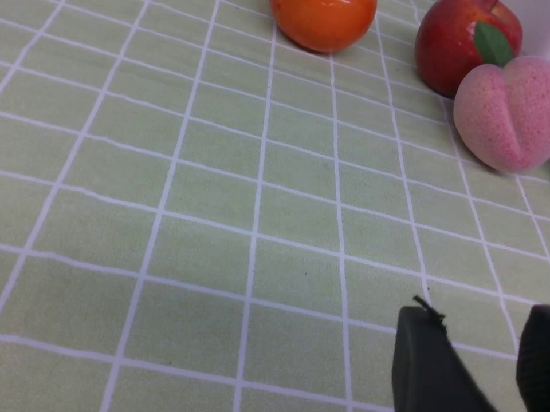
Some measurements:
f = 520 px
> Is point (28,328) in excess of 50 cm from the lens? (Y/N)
N
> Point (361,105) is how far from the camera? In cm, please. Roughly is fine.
38 cm
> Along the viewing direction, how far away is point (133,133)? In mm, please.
278 mm
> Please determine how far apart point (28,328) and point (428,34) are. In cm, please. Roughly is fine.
35 cm
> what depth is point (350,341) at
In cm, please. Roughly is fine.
23 cm
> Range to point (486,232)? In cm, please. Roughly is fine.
32 cm
